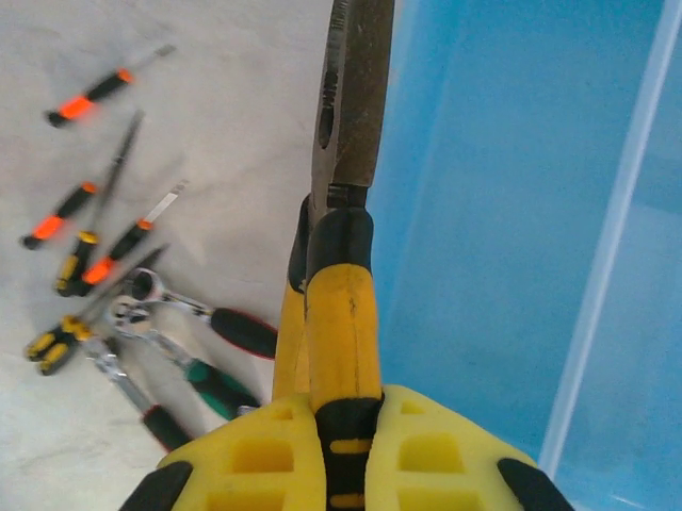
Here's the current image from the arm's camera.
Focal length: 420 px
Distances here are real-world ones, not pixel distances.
Based on this photo, what's the distance between the spot at (28, 124) and the spot at (531, 476)?
Answer:
507 millimetres.
How far back from the lens is the spot at (166, 88)?
Answer:
337 millimetres.
hey which is further back, the spot at (342, 54) or the spot at (28, 124)
Answer:
The spot at (28, 124).
What distance separates the spot at (42, 454) from the camera?
Answer:
383 millimetres.
Give me the direct distance from the spot at (647, 104) to the spot at (342, 54).
Answer:
201 millimetres.
Please determine how far apart the spot at (42, 454) and the spot at (166, 88) are.
Answer:
349 millimetres.
Estimate how far from the lens the spot at (451, 394) is.
Answer:
237 millimetres.
Find the depth of the spot at (531, 476).
Answer:
58 millimetres.
